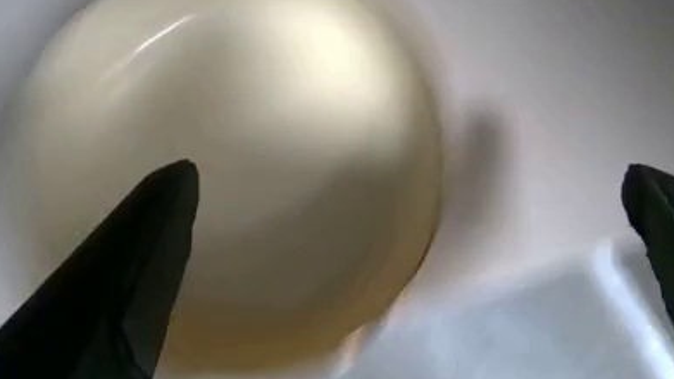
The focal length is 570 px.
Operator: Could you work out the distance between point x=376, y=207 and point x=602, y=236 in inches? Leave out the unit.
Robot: 3.0
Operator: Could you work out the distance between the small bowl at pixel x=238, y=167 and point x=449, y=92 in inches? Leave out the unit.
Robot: 3.2
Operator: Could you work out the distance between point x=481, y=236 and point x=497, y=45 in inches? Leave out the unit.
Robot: 2.7
